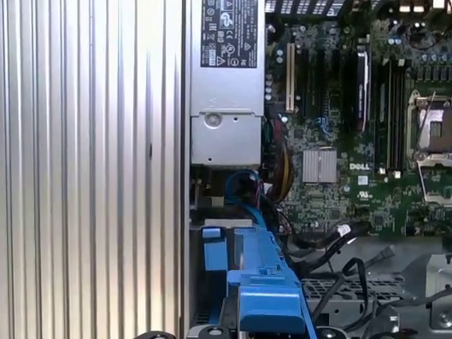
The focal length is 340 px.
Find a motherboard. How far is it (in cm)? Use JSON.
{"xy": [384, 106], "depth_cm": 42.2}
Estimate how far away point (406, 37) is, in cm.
42.7
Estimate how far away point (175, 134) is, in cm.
46.6
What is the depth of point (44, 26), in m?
0.455
